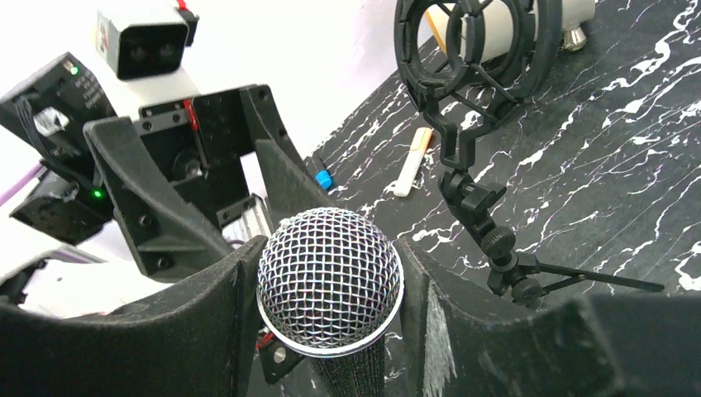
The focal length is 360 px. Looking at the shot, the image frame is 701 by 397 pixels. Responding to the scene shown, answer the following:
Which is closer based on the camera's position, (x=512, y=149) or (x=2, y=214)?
(x=2, y=214)

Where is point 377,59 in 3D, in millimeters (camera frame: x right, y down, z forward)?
(52, -284, 710)

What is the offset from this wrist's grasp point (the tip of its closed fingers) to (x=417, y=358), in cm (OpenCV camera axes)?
(2.7, 2.8, -4.6)

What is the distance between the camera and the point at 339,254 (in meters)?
0.107

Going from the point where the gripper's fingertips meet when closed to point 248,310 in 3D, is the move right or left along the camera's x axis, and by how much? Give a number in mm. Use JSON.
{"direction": "left", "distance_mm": 24}

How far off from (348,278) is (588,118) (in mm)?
421

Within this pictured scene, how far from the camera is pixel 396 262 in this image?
0.391ft

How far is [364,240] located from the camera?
0.369ft

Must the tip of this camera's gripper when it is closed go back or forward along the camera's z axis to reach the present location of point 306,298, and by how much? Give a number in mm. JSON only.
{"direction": "back", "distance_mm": 46}

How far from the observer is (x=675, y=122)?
34.7 centimetres

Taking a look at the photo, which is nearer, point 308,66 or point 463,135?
point 463,135

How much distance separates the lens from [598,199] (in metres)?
0.350

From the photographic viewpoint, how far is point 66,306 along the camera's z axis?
1.373 feet

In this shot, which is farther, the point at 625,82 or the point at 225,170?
the point at 625,82

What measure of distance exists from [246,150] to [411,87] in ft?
0.443

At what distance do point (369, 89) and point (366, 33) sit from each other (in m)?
0.105

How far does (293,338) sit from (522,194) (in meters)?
0.366

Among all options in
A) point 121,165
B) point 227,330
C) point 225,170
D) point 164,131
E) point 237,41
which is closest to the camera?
point 227,330

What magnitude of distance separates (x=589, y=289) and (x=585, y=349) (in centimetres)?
33.8

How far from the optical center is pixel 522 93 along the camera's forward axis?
158mm

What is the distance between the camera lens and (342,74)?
2.287 ft

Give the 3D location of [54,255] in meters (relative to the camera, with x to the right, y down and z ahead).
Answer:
(-0.374, 0.068, 0.448)

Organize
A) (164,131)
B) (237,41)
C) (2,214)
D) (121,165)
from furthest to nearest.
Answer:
(237,41)
(2,214)
(164,131)
(121,165)

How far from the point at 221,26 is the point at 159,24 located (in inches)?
17.18

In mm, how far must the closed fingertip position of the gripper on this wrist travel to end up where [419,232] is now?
323

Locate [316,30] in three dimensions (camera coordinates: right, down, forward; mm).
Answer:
(-63, -310, 643)

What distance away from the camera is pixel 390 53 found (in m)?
0.715
